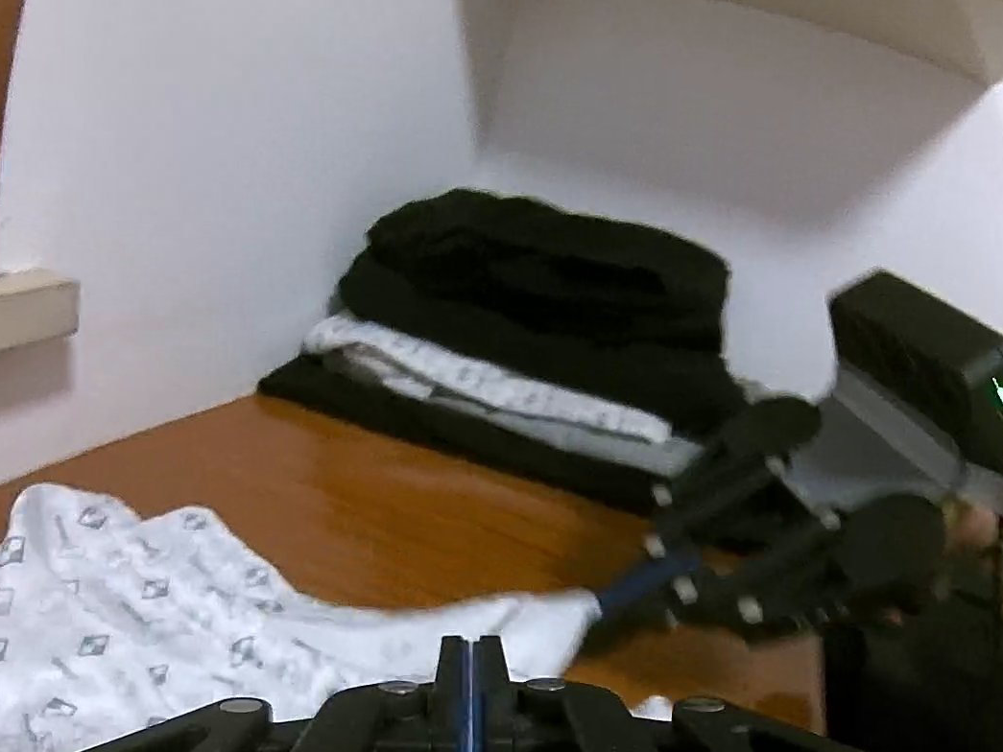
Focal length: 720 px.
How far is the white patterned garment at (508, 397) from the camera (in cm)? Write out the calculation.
True size ≈ 26.3 cm
Edges: (309, 332), (639, 441)
Size in pixels = √((639 - 309)² + (441 - 332)²) = 348 px
Depth = focal length × true size / size in pixels = 720 × 26.3 / 348 = 54.4 cm
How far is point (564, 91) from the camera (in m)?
0.690
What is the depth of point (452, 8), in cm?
56.8
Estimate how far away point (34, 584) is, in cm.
22.4
